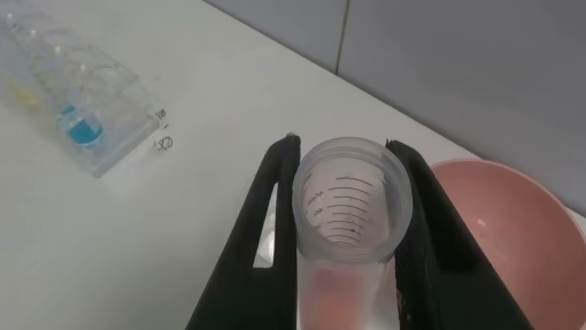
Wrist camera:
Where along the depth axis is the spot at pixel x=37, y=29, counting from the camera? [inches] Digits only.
18.8

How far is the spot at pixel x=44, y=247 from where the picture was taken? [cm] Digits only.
33.1

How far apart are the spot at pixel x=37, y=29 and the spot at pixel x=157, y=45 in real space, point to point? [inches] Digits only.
6.1

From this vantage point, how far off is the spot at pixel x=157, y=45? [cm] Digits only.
46.7

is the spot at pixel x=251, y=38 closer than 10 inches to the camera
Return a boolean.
false

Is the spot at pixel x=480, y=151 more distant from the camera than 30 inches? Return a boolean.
false

